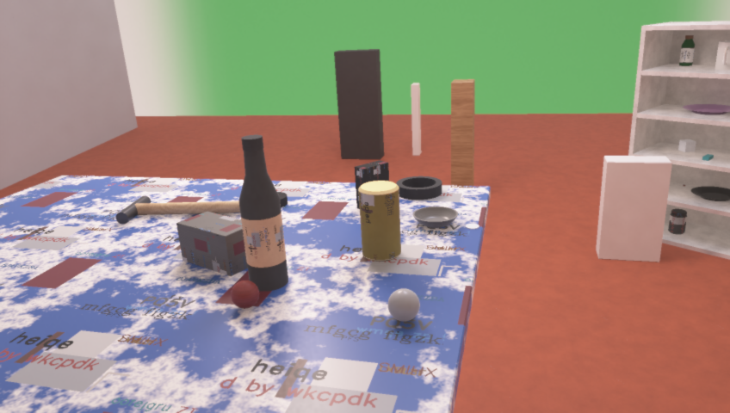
[INFO] the ball seen at (244, 294) depth: 789 mm
[INFO] sensor-to-bowl seen at (435, 216) distance: 1107 mm
[INFO] farthest of pixel (255, 224) and pixel (217, 206): pixel (217, 206)
[INFO] pixel (498, 350) distance to camera: 1750 mm
